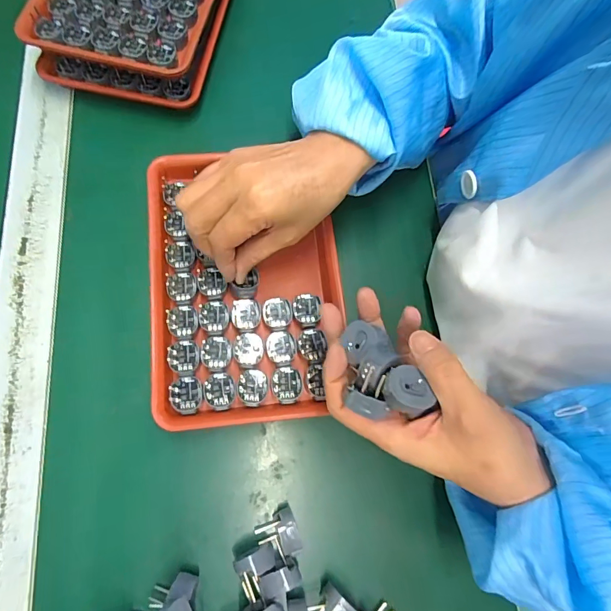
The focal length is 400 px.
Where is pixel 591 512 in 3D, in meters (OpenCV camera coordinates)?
(0.150, 0.110, 0.222)

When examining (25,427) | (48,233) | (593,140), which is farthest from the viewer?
(48,233)

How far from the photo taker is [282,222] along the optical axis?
279mm

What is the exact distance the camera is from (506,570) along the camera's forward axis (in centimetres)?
22.6

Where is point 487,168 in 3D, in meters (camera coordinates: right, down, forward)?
(0.124, -0.095, 0.287)

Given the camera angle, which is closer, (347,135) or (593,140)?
(593,140)

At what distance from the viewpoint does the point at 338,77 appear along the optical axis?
0.301 m

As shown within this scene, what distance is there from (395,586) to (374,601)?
0.064 feet

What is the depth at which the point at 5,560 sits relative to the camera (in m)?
0.261

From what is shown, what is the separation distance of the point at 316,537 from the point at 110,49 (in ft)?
1.490

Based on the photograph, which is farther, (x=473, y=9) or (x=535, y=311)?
(x=473, y=9)

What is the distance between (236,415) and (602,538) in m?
0.226

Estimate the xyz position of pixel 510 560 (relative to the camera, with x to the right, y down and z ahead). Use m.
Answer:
(0.110, 0.139, 0.224)

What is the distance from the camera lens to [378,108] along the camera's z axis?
12.10 inches

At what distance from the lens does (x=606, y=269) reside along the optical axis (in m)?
0.233

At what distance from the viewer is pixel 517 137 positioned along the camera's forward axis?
0.874 ft

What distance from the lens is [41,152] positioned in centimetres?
35.8

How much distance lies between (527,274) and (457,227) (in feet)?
0.220

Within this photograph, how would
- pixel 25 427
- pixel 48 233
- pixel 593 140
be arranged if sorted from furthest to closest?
pixel 48 233 > pixel 25 427 > pixel 593 140

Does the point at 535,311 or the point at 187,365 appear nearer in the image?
the point at 535,311

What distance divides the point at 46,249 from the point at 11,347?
0.089m

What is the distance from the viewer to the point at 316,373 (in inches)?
12.60

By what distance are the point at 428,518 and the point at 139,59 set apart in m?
0.464
